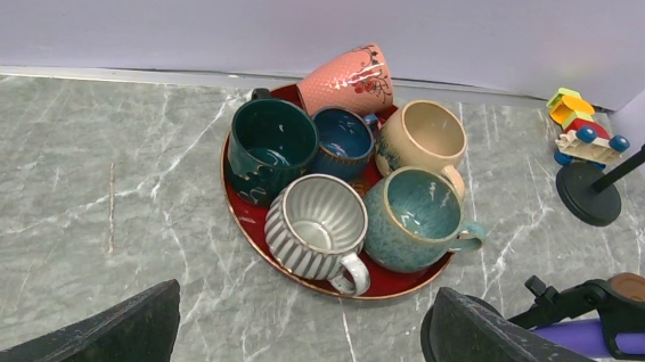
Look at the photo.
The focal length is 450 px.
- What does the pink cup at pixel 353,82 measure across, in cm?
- 6.7 centimetres
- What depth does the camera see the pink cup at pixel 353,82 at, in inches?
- 20.4 inches
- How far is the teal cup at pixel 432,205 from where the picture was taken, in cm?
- 49.7 centimetres
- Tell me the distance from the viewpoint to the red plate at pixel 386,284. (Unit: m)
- 0.493 metres
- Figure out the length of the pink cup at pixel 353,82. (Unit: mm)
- 105 millimetres
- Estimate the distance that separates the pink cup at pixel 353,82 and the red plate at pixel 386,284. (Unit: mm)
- 236 millimetres
